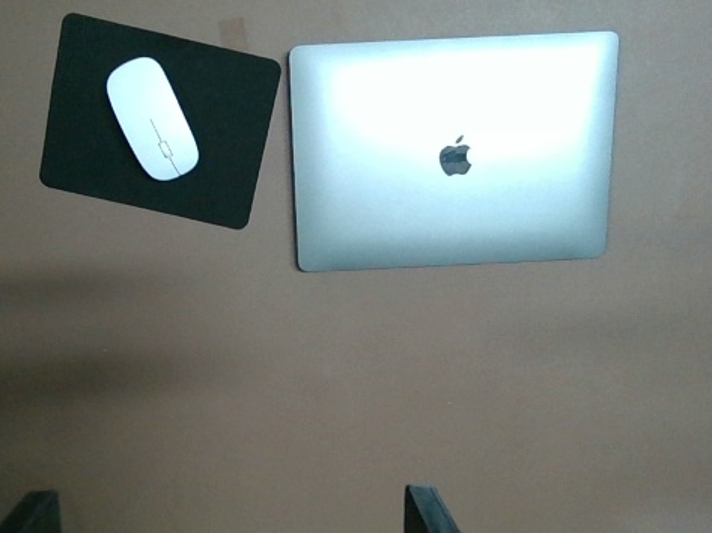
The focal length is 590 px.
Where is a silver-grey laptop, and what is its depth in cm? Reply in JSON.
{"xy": [459, 149], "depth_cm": 55.1}
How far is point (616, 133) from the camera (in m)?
0.553
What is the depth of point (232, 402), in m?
0.610
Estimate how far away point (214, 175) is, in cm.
56.2
